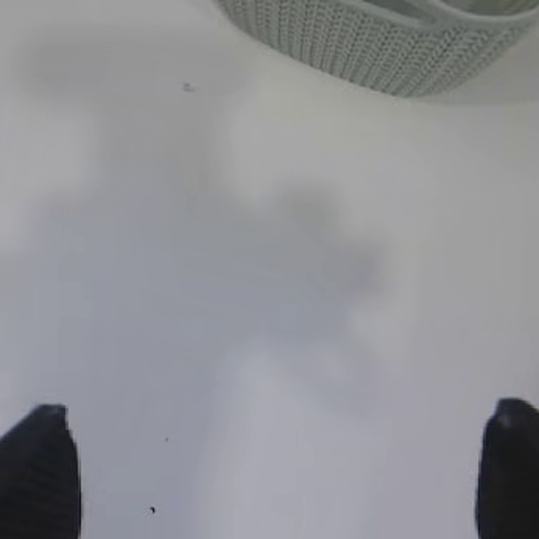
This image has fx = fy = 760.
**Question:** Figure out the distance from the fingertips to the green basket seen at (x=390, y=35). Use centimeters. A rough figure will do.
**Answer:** 20 cm.

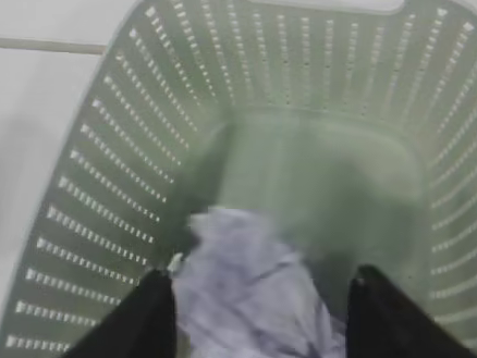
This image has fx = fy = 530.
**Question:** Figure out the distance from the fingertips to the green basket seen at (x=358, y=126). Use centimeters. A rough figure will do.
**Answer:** 17 cm.

